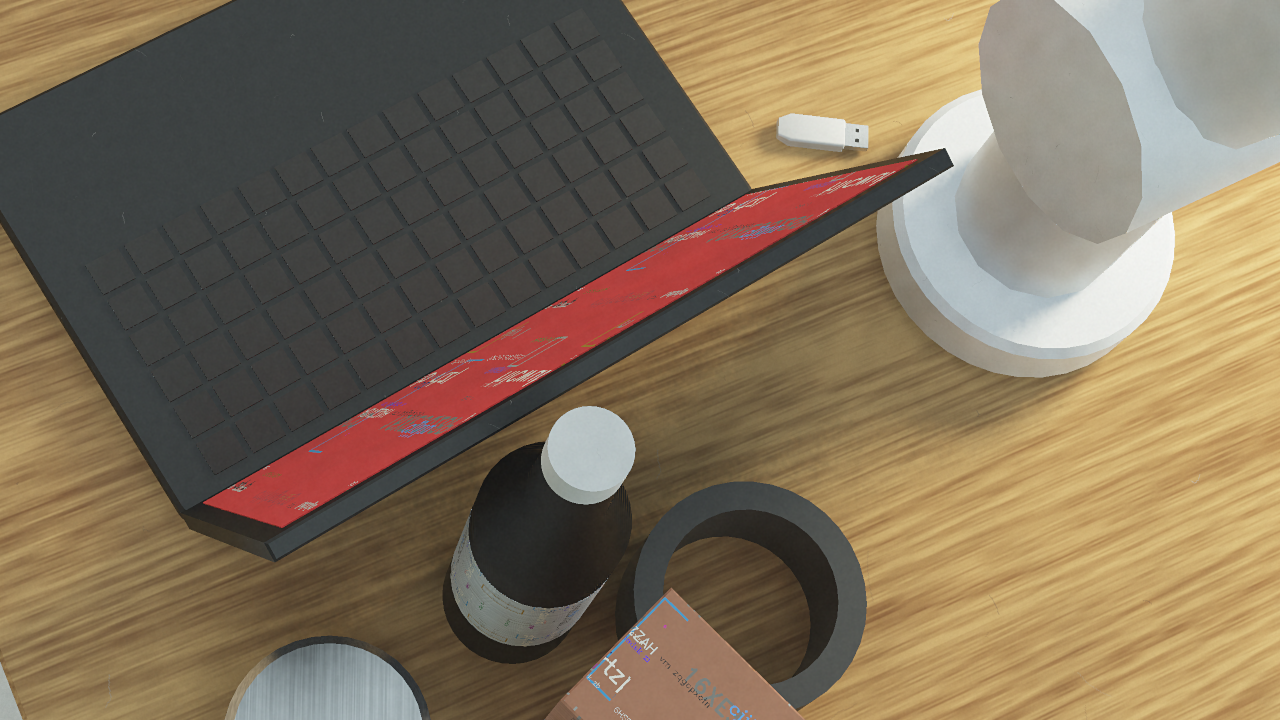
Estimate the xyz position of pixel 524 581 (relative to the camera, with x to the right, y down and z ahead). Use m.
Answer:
(-0.043, 0.082, 0.799)

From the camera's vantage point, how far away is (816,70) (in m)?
1.05

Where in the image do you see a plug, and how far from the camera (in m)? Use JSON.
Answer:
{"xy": [821, 133], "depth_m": 1.032}

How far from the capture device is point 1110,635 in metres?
0.98

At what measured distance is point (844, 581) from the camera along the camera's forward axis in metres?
0.92

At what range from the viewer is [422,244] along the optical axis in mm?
973

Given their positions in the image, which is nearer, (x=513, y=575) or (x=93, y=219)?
(x=513, y=575)

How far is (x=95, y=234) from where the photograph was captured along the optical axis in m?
0.95

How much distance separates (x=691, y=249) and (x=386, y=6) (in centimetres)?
20.7

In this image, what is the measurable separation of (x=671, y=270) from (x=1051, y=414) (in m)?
0.23

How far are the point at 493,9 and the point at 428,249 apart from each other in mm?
127

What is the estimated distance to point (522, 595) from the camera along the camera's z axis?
31.97 inches

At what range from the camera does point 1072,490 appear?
1.00m

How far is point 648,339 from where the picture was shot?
31.22 inches

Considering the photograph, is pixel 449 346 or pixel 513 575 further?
pixel 449 346

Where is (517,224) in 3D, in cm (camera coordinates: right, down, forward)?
(-5.6, -6.2, 98.4)

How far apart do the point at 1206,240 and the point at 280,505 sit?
19.70 inches

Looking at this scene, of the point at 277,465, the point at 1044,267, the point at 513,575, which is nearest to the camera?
the point at 513,575
